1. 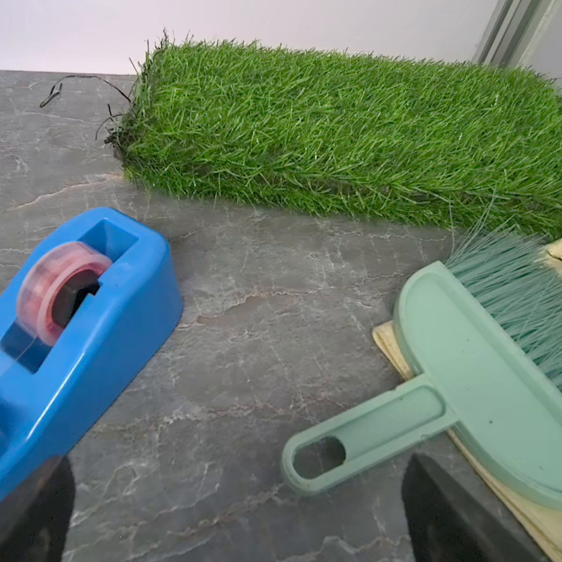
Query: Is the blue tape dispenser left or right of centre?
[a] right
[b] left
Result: b
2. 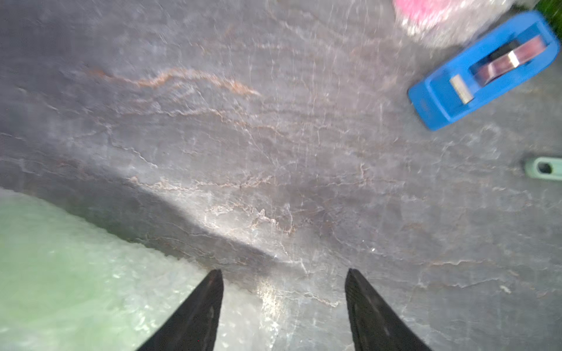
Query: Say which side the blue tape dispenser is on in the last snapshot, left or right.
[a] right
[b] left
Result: a
